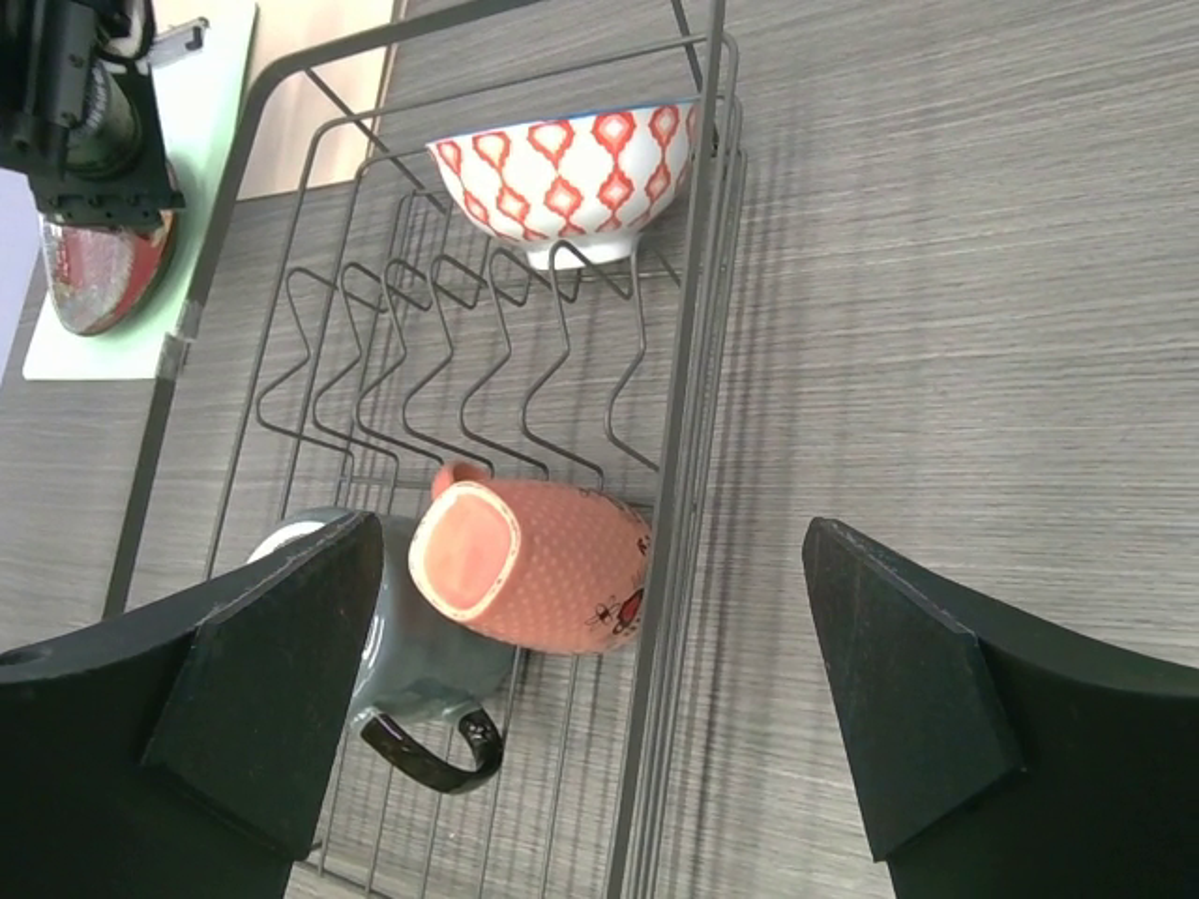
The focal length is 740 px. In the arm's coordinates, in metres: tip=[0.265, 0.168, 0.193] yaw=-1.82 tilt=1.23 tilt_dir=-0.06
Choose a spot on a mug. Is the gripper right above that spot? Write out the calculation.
Mug: at (534, 562)
Spot straight below the gripper: (799, 609)
Error right in the picture ~ -0.059 m
Error up in the picture ~ 0.009 m
Picture right, in the arm's axes = (cos(yaw), sin(yaw)) = (cos(-1.82), sin(-1.82)) = (-0.247, -0.969)
Picture up, in the arm's axes = (-sin(yaw), cos(yaw)) = (0.969, -0.247)
Move = error right * picture right + error up * picture up = -0.059 * (-0.247, -0.969) + 0.009 * (0.969, -0.247) = (0.023, 0.055) m
New position = tip + move = (0.265, 0.168) + (0.023, 0.055) = (0.288, 0.223) m
Distance to move = sqrt(0.023**2 + 0.055**2) = 0.060 m
Lined up (within 0.02 m)? 0.060 >= 0.02, so no
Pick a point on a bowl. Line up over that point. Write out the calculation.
Bowl: at (585, 178)
Spot straight below the gripper: (799, 609)
Error right in the picture ~ -0.041 m
Error up in the picture ~ 0.149 m
Picture right, in the arm's axes = (cos(yaw), sin(yaw)) = (cos(-1.82), sin(-1.82)) = (-0.247, -0.969)
Picture up, in the arm's axes = (-sin(yaw), cos(yaw)) = (0.969, -0.247)
Move = error right * picture right + error up * picture up = -0.041 * (-0.247, -0.969) + 0.149 * (0.969, -0.247) = (0.155, 0.003) m
New position = tip + move = (0.265, 0.168) + (0.155, 0.003) = (0.420, 0.171) m
Distance to move = sqrt(0.155**2 + 0.003**2) = 0.155 m
Lined up already (within 0.02 m)? 0.155 >= 0.02, so no
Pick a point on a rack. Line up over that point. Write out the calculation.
Rack: at (418, 347)
Spot straight below the gripper: (799, 609)
Error right in the picture ~ -0.205 m
Error up in the picture ~ 0.157 m
Picture right, in the arm's axes = (cos(yaw), sin(yaw)) = (cos(-1.82), sin(-1.82)) = (-0.247, -0.969)
Picture up, in the arm's axes = (-sin(yaw), cos(yaw)) = (0.969, -0.247)
Move = error right * picture right + error up * picture up = -0.205 * (-0.247, -0.969) + 0.157 * (0.969, -0.247) = (0.203, 0.160) m
New position = tip + move = (0.265, 0.168) + (0.203, 0.160) = (0.468, 0.328) m
Distance to move = sqrt(0.203**2 + 0.160**2) = 0.258 m
Lined up already (within 0.02 m)? 0.258 >= 0.02, so no
